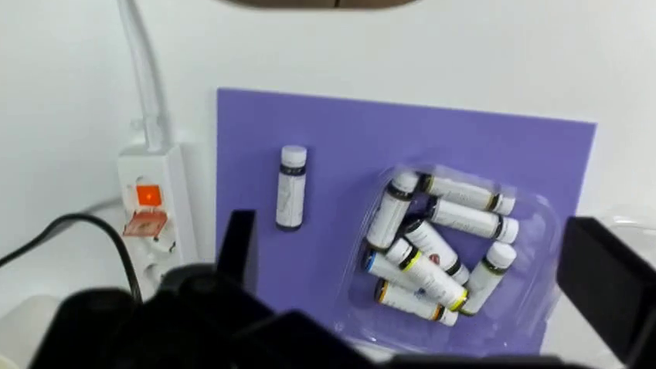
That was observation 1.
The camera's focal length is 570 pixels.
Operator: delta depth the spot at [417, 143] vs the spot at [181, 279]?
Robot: around 15.2 inches
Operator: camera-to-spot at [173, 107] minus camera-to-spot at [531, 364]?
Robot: around 16.3 inches
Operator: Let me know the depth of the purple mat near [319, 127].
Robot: around 19.9 inches
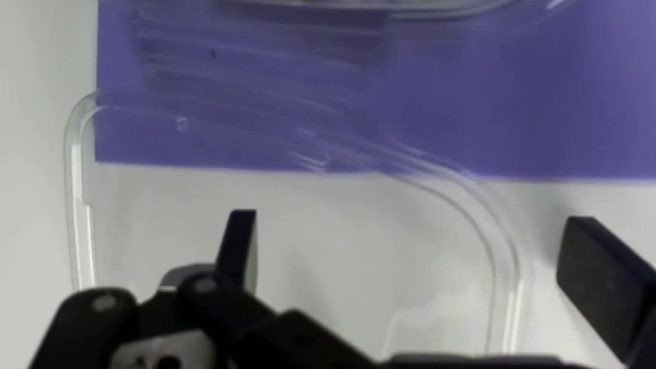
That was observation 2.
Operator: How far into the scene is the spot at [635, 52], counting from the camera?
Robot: around 6.3 inches
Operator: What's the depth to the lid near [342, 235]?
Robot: around 8.0 inches
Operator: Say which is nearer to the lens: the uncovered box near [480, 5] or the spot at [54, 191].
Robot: the uncovered box near [480, 5]
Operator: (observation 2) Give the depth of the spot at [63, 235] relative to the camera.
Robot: around 10.7 inches
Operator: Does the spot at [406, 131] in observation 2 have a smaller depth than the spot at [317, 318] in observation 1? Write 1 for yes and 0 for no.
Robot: 1
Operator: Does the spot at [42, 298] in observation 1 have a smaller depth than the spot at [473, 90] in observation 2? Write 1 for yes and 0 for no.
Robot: 0
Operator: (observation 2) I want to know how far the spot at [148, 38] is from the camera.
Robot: around 9.5 inches
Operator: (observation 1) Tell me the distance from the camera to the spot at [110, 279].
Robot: around 23.4 inches
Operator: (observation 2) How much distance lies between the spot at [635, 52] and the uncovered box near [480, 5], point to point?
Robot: around 1.8 inches
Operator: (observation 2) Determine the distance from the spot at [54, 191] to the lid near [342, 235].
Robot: around 6.2 inches
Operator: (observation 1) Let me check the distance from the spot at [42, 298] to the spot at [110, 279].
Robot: around 3.2 inches
